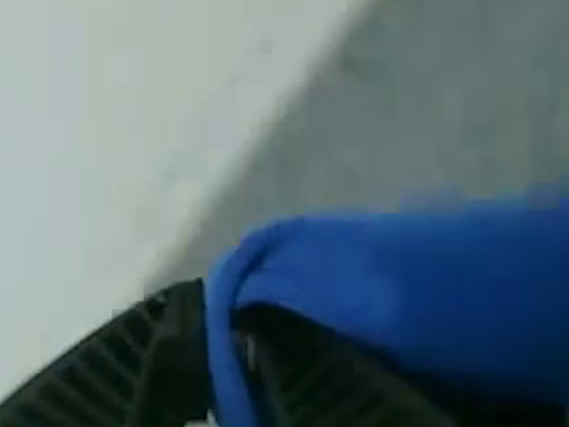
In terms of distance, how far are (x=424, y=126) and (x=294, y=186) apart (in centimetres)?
5.8

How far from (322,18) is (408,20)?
41mm

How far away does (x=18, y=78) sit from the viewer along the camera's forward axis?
0.46m

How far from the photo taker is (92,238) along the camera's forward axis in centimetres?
40.0

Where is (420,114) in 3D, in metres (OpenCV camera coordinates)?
(0.056, -0.041, 0.373)

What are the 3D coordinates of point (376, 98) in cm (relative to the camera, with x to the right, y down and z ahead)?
(3.9, -4.9, 38.3)

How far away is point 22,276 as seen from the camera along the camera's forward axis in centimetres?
40.4

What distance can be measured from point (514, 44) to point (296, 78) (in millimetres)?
94

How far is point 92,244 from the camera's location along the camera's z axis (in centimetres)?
39.9

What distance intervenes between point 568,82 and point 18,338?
9.81 inches

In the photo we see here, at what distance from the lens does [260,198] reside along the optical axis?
380 millimetres

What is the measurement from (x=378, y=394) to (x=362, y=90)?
288 millimetres

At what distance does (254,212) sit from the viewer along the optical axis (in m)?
0.38

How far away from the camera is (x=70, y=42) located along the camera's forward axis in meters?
0.46

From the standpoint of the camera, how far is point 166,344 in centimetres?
12.1

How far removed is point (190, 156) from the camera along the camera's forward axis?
15.80 inches

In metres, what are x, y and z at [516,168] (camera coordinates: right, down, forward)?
(0.088, -0.017, 0.348)
